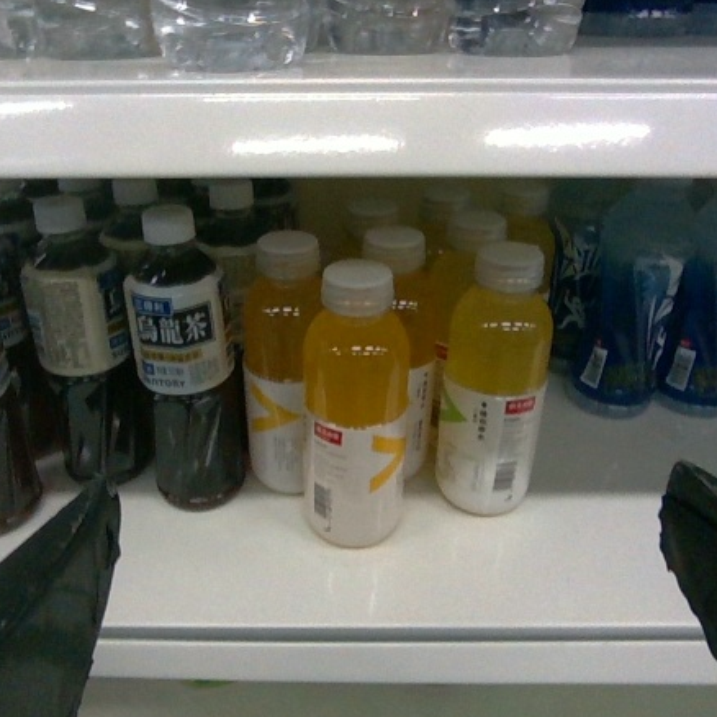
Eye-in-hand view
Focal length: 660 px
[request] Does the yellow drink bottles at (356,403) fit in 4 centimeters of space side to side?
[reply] no
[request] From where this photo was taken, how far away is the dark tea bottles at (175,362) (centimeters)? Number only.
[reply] 39.8
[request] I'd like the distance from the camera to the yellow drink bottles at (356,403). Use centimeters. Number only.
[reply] 37.2
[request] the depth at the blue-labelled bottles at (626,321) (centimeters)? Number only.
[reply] 52.0
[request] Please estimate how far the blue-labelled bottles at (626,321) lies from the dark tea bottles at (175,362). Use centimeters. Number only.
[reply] 35.3
